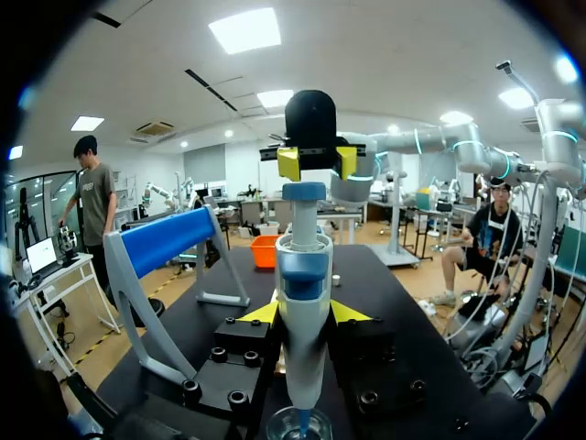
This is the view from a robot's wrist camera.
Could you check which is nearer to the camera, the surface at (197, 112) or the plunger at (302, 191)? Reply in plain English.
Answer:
Looks like the plunger at (302, 191).
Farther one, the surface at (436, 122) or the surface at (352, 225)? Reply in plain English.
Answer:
The surface at (436, 122), it's more distant.
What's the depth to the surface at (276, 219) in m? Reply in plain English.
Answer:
Its depth is about 4.23 m.
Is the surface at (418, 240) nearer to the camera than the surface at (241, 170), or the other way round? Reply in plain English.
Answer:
The surface at (418, 240).
